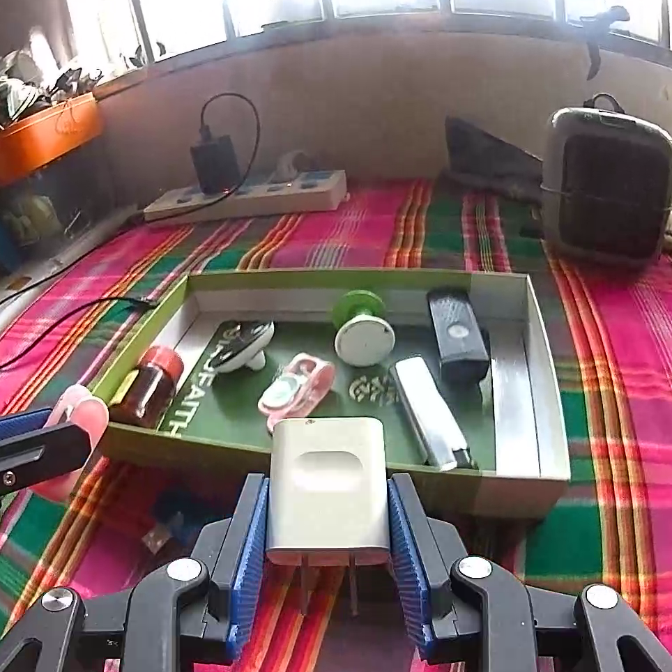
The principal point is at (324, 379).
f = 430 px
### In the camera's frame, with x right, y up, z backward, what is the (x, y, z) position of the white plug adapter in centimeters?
(0.1, -3.0, -11.1)

